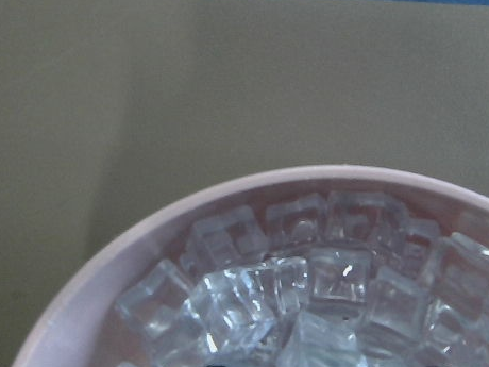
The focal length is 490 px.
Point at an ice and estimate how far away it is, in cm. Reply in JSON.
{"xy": [148, 305], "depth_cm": 18.4}
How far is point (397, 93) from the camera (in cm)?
23.3
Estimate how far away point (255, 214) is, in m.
0.190
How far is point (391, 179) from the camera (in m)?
0.136
